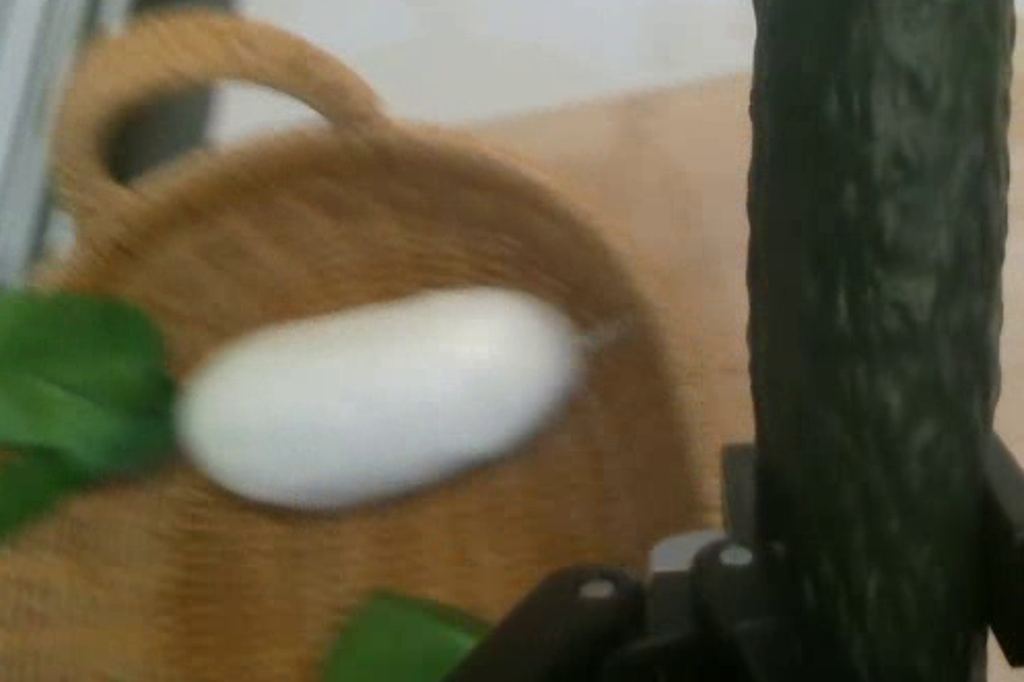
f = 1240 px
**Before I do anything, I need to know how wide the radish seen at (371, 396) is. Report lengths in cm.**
6.0 centimetres.

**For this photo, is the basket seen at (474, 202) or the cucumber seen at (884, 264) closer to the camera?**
The cucumber.

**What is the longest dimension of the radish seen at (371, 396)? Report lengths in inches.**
5.2 inches.

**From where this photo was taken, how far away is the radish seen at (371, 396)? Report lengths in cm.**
37.2 centimetres.

